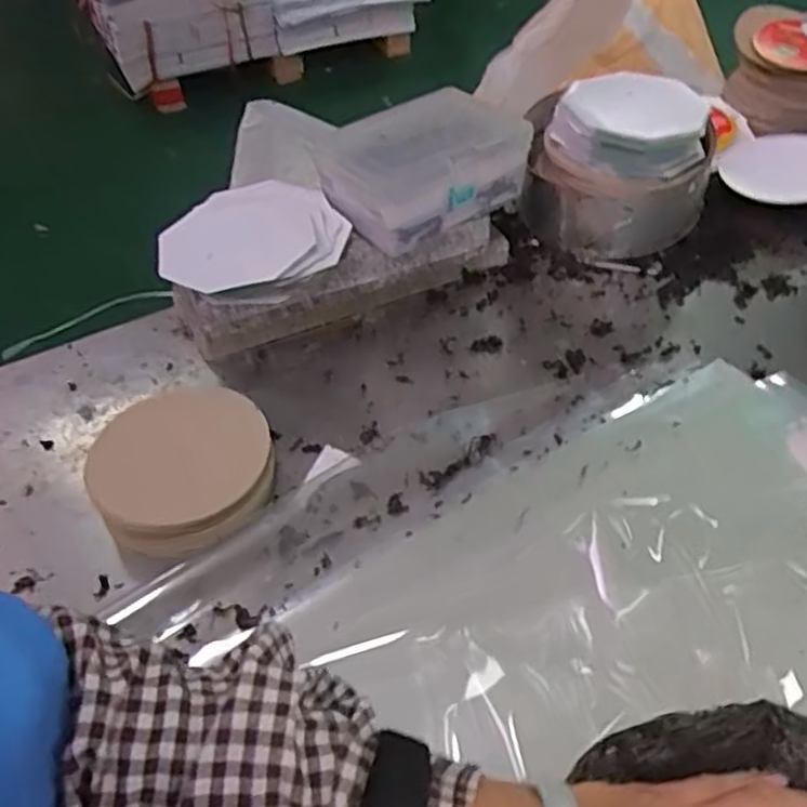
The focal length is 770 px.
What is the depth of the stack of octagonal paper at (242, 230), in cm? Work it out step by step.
Edge pixels: (157, 258), (351, 224)
Physical size ≈ 18.0 cm
Size in pixels = √((351 - 157)² + (258 - 224)²) = 197 px
Distance = focal length · physical size / size in pixels = 770 · 18.0 / 197 = 70.4 cm
